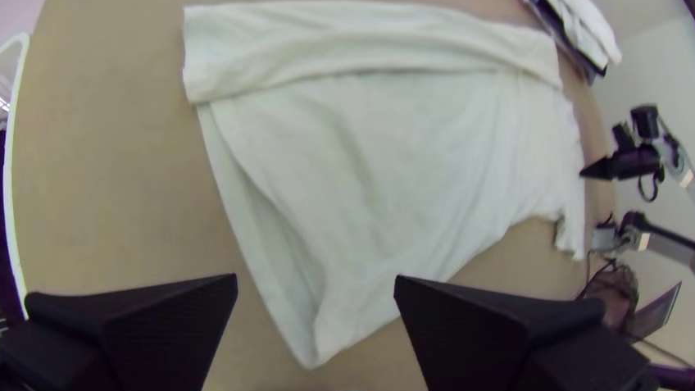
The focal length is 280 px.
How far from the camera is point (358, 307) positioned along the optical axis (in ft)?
0.795

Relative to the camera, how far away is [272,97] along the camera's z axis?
23.4cm

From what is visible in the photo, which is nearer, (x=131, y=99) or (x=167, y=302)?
(x=167, y=302)

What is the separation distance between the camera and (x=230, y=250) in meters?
0.210

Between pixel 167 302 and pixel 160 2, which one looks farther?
pixel 160 2

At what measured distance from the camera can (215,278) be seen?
0.278 ft

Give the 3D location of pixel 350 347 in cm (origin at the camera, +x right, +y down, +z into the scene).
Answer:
(0.6, 14.0, 23.6)

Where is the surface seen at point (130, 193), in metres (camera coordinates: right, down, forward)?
(-0.177, -0.004, 0.183)

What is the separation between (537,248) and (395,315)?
10.27 inches

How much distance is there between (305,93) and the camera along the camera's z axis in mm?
246

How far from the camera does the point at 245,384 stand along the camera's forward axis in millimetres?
197

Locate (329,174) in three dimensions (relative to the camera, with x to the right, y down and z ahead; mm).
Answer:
(-15, -19, 246)

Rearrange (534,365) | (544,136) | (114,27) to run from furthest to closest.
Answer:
(544,136), (114,27), (534,365)

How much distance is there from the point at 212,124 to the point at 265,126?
1.82 inches

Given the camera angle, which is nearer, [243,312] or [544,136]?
[243,312]

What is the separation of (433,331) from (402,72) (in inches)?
10.85

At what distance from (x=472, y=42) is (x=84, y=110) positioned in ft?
1.516

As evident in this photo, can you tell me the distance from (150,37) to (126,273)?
0.746 ft

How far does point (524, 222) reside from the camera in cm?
34.1

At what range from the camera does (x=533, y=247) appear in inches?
13.60

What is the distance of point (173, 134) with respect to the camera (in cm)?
20.2

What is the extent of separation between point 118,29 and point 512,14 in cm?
66.2

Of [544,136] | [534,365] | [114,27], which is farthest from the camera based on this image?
[544,136]
